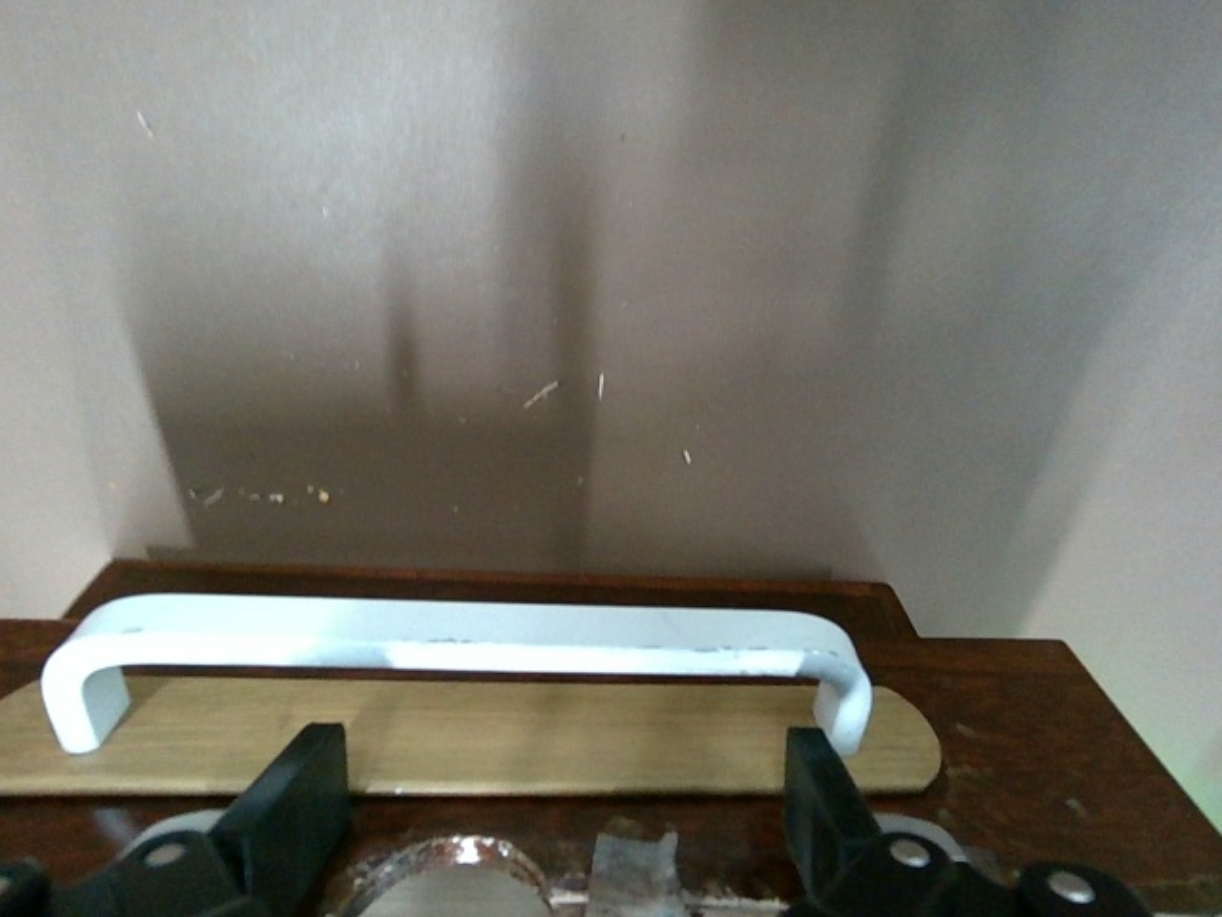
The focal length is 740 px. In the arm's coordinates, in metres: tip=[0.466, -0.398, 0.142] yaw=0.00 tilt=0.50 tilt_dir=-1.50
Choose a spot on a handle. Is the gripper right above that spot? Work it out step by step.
Handle: at (461, 640)
Where the gripper would land: (574, 414)
Error right in the picture ≈ -0.021 m
Error up in the picture ≈ 0.028 m (as if seen from straight overhead; perspective puts the point's pixel below the landing spot)
Picture right, in the arm's axes = (cos(yaw), sin(yaw)) = (cos(0.00), sin(0.00)) = (1.000, 0.000)
Picture up, in the arm's axes = (-sin(yaw), cos(yaw)) = (0.000, 1.000)
Move = error right × picture right + error up × picture up = -0.021 × (1.000, 0.000) + 0.028 × (0.000, 1.000) = (-0.021, 0.028) m
New position = tip + move = (0.466, -0.398) + (-0.021, 0.028) = (0.445, -0.370) m
Distance to move = √((-0.021)² + 0.028²) = 0.035 m
Lined up (within 0.02 m)? 0.035 ≥ 0.02, so no
